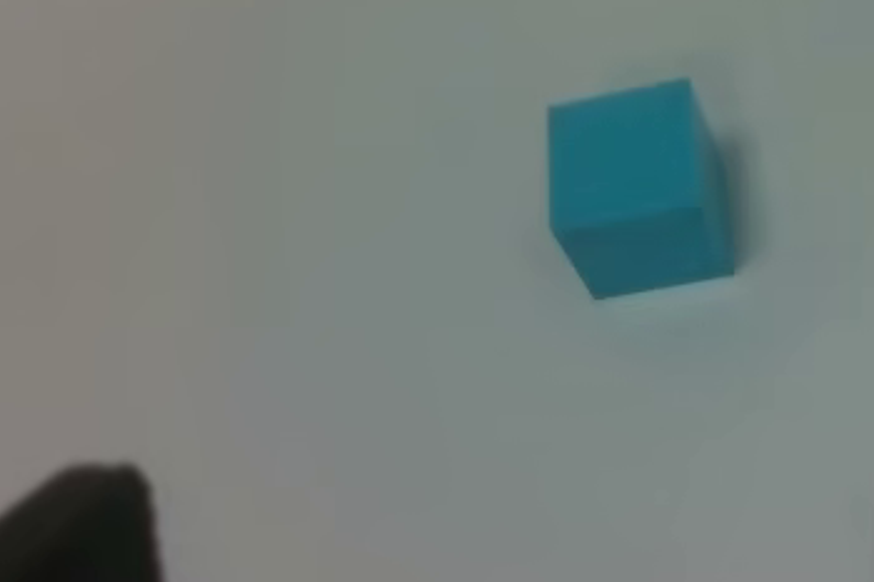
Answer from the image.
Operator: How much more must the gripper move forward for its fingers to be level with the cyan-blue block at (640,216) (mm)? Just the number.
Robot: 227
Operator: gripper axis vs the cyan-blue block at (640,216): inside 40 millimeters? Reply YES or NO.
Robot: NO
